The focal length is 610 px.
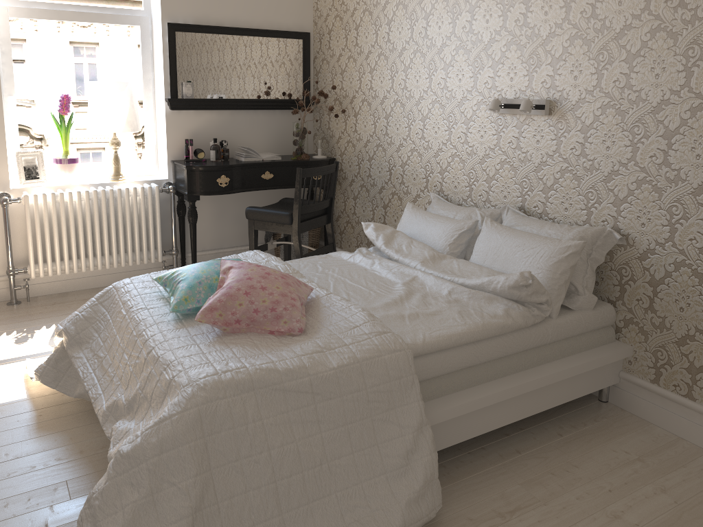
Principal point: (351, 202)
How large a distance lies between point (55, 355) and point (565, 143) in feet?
7.66

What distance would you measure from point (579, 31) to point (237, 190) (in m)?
2.34

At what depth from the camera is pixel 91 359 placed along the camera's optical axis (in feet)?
7.55

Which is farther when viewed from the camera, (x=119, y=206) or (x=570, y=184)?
(x=119, y=206)

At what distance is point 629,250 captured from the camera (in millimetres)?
2454

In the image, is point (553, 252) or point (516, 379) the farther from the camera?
point (553, 252)

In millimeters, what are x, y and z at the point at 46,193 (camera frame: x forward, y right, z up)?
(3704, -1866, 57)

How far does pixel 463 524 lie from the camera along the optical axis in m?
1.83

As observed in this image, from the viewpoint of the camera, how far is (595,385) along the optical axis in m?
2.44

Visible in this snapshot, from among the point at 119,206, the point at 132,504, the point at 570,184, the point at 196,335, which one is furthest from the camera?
the point at 119,206

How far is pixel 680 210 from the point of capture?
88.9 inches

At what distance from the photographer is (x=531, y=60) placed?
2.80m

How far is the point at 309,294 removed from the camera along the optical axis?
2.31 meters

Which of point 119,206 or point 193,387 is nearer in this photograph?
point 193,387

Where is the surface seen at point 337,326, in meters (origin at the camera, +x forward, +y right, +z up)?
(1.99, -0.05, -0.41)

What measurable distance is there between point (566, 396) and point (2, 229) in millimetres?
3300

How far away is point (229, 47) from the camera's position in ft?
13.9

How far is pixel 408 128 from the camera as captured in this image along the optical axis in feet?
12.0

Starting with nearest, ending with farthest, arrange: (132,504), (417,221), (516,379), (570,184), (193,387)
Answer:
(132,504), (193,387), (516,379), (570,184), (417,221)

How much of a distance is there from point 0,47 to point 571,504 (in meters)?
3.90

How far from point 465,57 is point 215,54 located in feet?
6.12

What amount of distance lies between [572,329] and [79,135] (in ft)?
10.9

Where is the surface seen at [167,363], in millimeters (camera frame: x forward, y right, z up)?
(1791, -545, -476)
